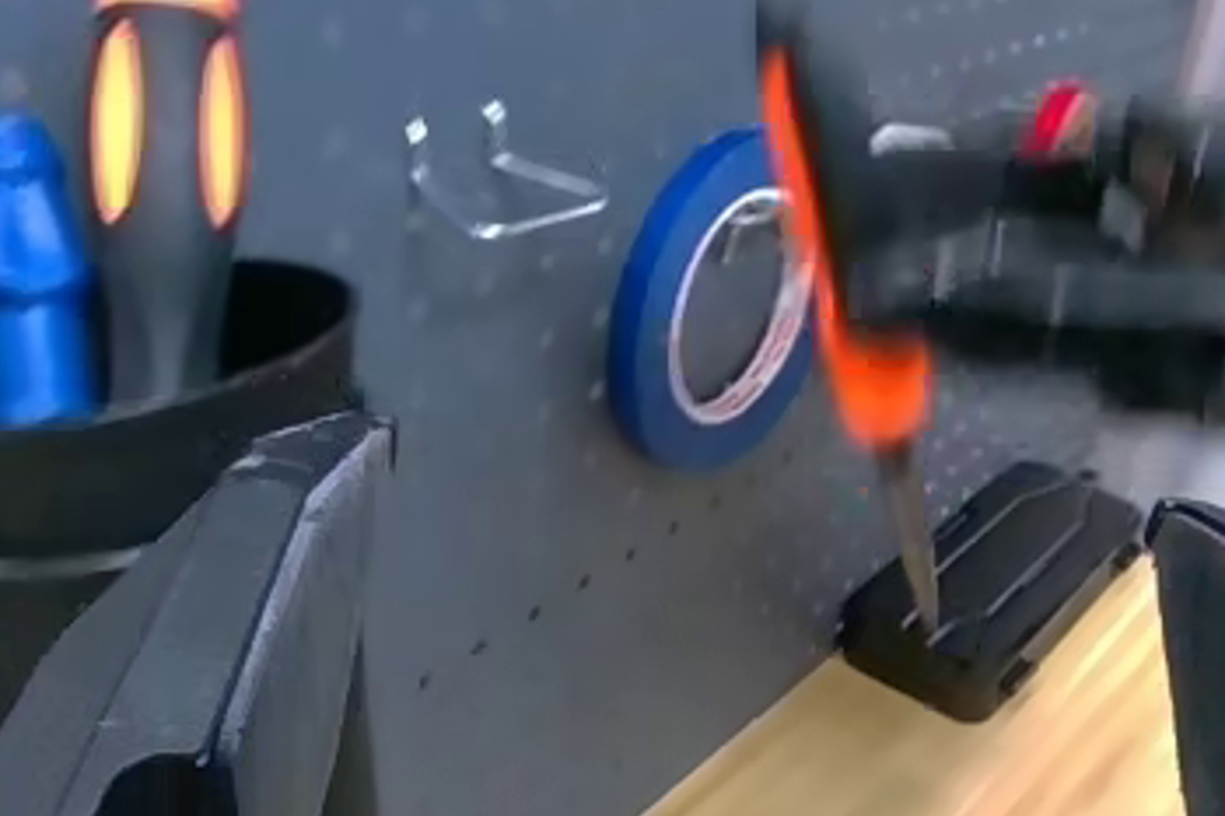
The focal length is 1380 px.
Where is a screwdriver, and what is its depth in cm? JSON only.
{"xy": [166, 113], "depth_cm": 23.4}
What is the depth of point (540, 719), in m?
0.431
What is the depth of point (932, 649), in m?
0.619
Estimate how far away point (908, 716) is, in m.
0.627
